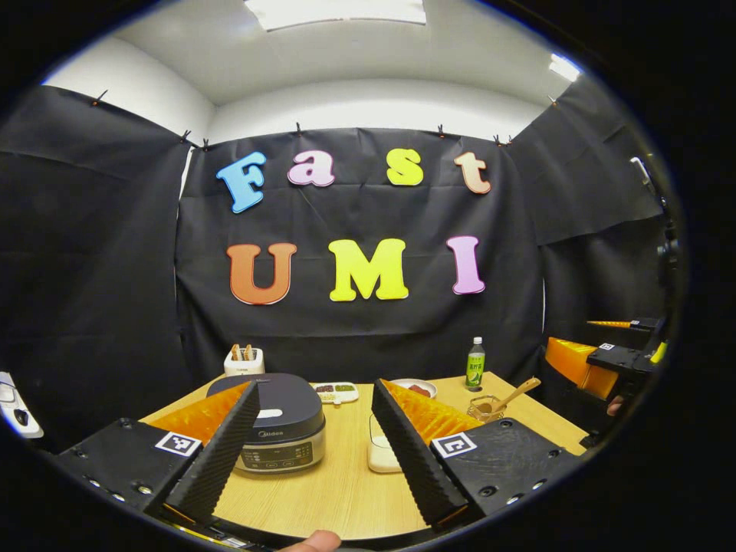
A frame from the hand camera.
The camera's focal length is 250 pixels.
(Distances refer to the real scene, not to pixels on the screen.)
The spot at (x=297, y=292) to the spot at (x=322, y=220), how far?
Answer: About 378 millimeters
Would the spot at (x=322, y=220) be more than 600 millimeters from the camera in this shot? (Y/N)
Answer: Y
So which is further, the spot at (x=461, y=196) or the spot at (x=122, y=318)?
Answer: The spot at (x=461, y=196)
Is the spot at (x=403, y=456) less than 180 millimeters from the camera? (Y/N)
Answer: Y
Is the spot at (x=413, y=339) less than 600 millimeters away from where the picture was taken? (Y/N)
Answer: N
